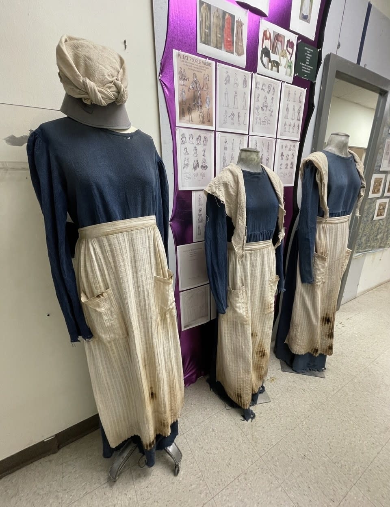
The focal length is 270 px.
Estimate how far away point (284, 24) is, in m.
1.366
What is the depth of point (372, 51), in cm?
172.3
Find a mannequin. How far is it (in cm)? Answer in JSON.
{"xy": [109, 236], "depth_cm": 87.7}
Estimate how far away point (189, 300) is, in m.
1.502
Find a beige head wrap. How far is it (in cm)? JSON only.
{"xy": [91, 71], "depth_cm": 77.0}
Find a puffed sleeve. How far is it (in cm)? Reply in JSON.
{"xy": [57, 233], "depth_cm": 84.4}
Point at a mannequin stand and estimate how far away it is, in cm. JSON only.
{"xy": [129, 453], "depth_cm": 120.3}
